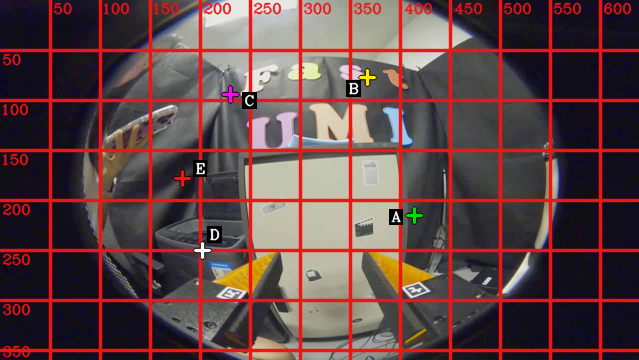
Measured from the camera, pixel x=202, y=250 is 0.29 meters away.
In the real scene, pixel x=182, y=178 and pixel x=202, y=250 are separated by 0.65 meters, point to point.
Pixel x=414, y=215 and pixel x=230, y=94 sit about 1.51 meters from each other.
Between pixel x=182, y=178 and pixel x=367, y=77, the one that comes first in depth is pixel x=182, y=178.
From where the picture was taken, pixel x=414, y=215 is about 0.84 meters away.
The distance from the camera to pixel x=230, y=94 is 0.84 meters.
